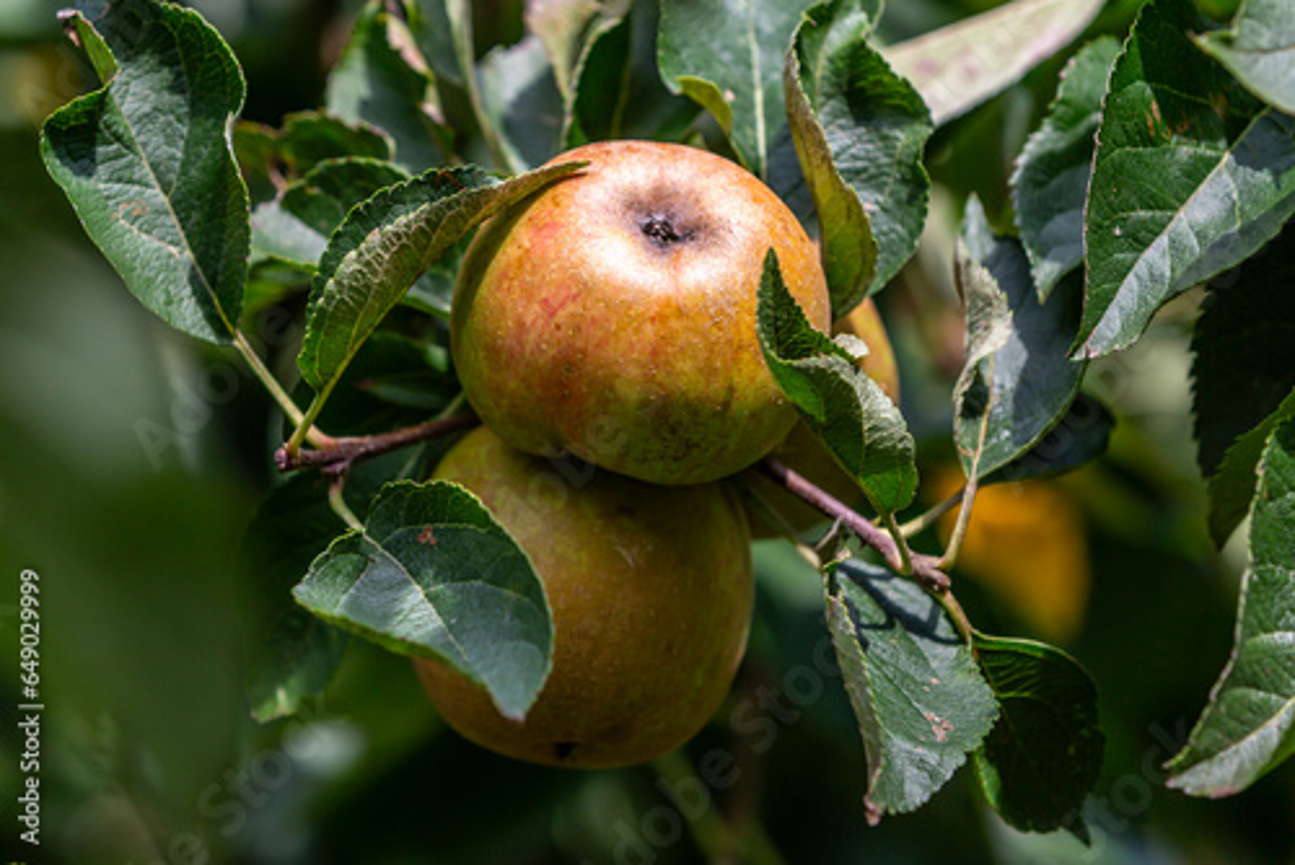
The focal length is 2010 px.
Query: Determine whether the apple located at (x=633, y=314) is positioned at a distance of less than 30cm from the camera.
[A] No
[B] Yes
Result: A
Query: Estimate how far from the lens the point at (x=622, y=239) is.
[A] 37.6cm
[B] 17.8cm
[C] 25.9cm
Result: A
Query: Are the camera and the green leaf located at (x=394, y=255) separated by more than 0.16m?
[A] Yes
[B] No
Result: A
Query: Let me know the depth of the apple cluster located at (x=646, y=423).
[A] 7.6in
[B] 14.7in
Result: B
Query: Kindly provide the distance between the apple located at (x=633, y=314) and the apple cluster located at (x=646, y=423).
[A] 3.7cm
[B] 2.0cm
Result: B
